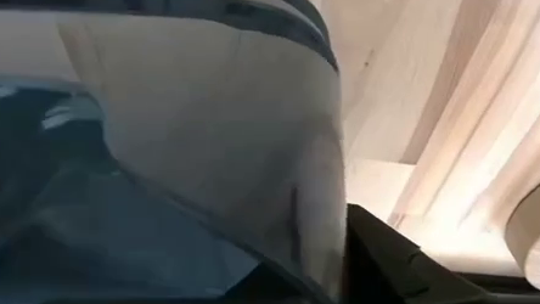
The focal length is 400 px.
Looking through the camera, the point at (391, 12) is about 20.9 cm away.
Looking through the camera, the point at (103, 44) is about 21.7 cm away.
Looking through the camera, the point at (129, 58) is about 21.8 cm away.
Looking through the camera, the point at (3, 179) is about 24.6 cm away.
